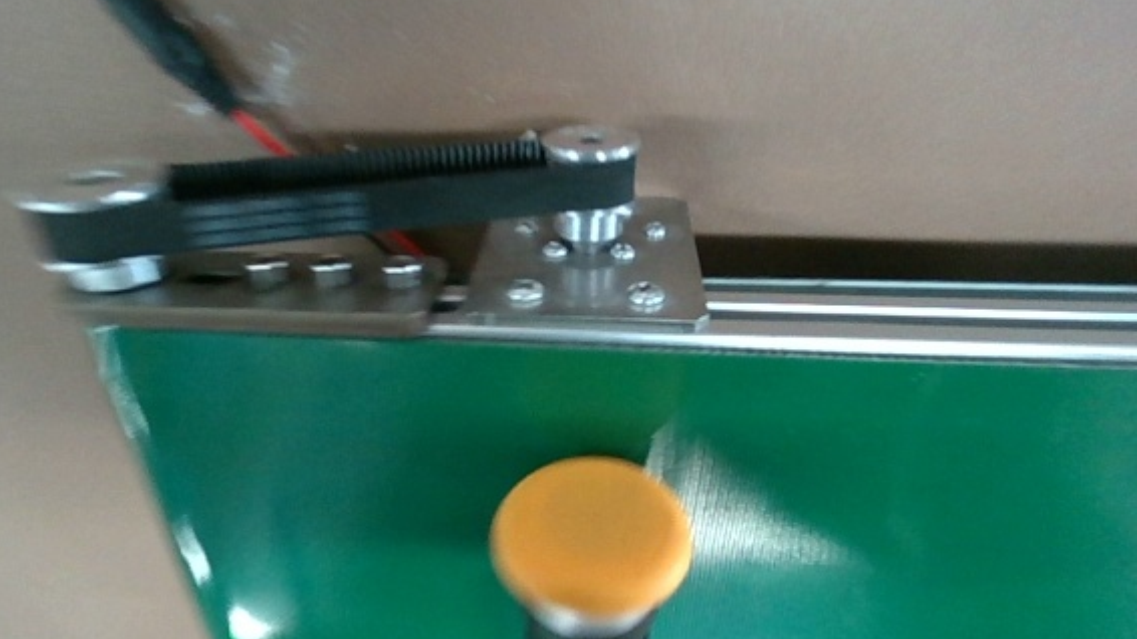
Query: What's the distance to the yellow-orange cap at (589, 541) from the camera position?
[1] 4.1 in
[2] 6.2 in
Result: [2]
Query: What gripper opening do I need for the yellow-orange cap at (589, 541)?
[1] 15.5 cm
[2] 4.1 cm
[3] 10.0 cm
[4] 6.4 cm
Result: [2]
